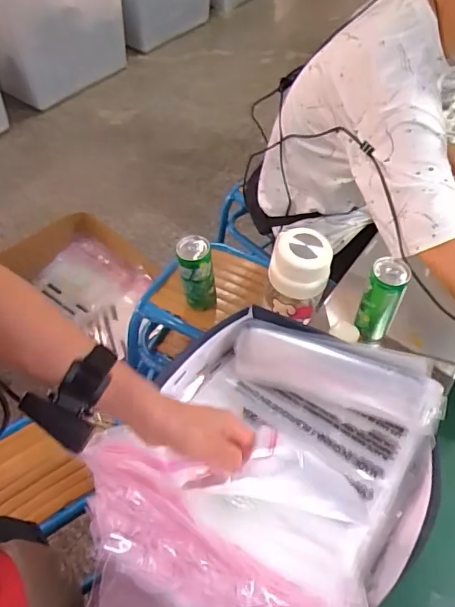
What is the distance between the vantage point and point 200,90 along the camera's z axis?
232.1cm

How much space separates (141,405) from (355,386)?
28.8 centimetres

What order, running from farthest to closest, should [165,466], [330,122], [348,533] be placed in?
[330,122]
[348,533]
[165,466]

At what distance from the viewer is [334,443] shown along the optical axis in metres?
0.622

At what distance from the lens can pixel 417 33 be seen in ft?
2.348

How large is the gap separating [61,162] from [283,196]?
1.577 metres

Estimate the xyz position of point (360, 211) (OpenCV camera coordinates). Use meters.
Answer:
(0.284, -0.198, 1.051)

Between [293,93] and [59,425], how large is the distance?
0.728m

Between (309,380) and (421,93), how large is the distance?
0.447 m

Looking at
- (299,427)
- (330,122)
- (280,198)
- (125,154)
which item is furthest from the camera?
(125,154)

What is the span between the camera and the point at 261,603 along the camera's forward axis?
42.3cm

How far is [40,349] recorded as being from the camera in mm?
448

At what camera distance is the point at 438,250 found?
709 mm

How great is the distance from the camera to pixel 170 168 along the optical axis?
2.142 m

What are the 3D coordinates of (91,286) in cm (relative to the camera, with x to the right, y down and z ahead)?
(-43.7, -5.5, 163.7)

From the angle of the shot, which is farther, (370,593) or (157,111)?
(157,111)

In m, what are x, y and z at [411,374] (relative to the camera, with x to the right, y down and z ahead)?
(0.224, 0.086, 0.597)

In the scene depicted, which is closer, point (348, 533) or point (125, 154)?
point (348, 533)

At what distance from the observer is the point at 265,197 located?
3.643 feet

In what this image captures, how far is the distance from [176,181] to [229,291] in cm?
128.4

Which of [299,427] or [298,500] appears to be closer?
[298,500]

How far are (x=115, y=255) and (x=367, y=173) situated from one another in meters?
1.048

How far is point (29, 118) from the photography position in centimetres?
235.9
